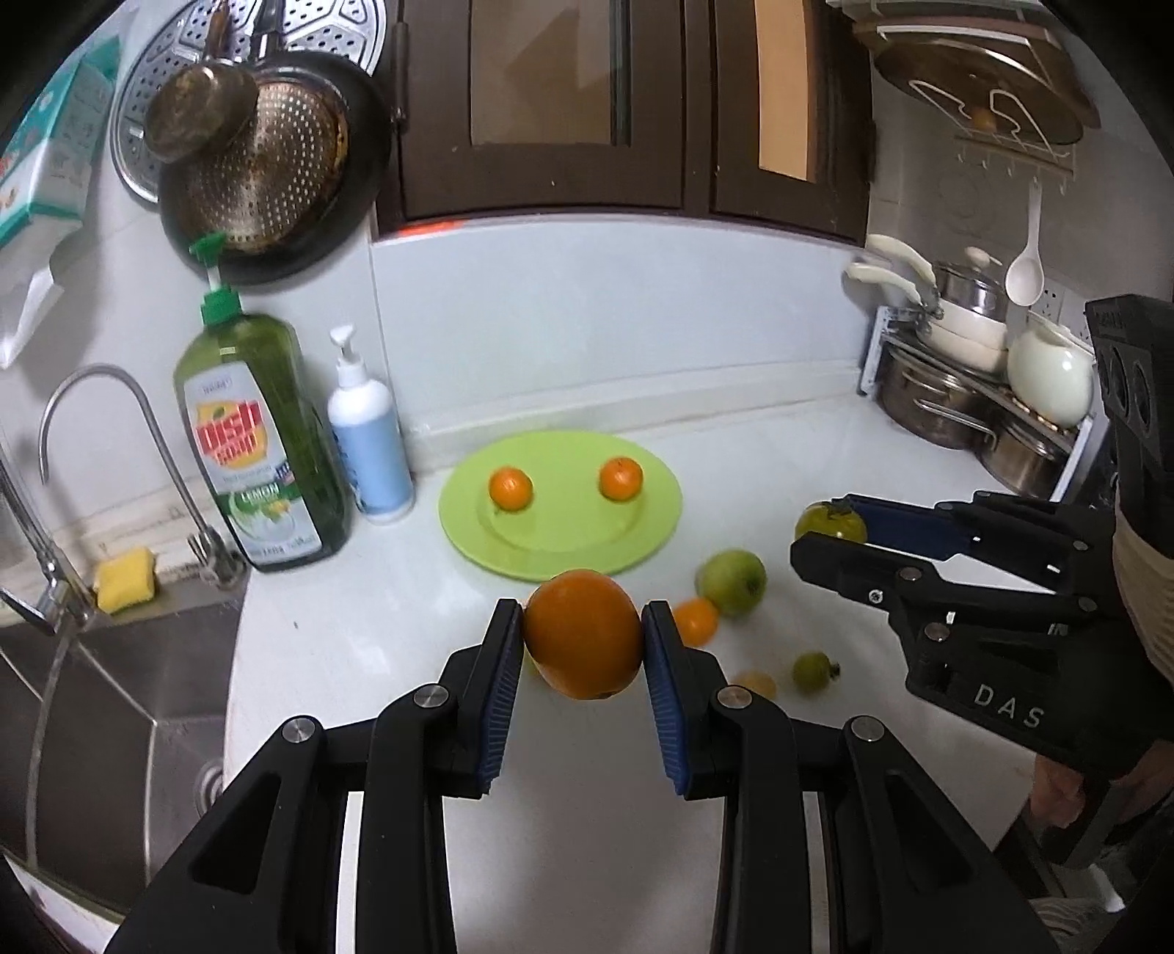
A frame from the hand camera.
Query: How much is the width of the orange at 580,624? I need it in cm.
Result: Approximately 3.0 centimetres
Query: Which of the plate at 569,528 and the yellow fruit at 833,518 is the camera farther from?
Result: The plate
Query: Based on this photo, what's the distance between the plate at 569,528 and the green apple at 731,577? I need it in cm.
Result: Approximately 15.6 centimetres
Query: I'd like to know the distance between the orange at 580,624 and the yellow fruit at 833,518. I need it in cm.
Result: Approximately 10.1 centimetres
